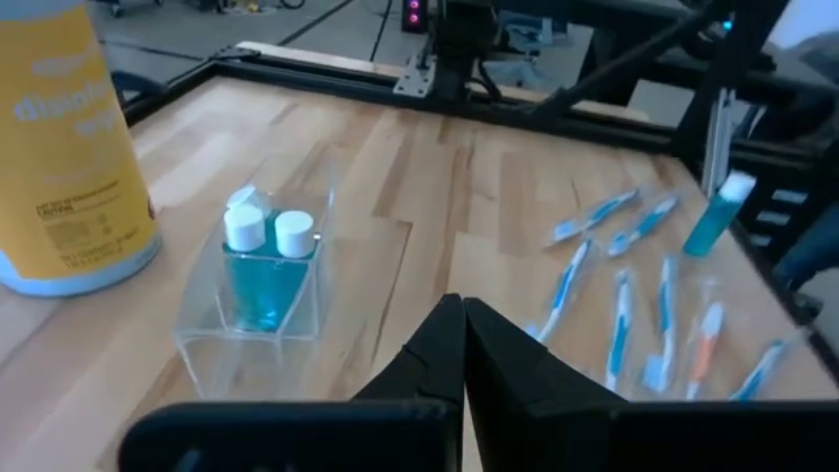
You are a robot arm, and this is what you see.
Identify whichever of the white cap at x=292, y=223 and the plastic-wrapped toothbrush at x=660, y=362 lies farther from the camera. The plastic-wrapped toothbrush
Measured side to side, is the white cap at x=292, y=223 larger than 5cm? No
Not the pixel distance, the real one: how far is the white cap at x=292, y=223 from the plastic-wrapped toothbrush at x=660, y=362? 11.2in
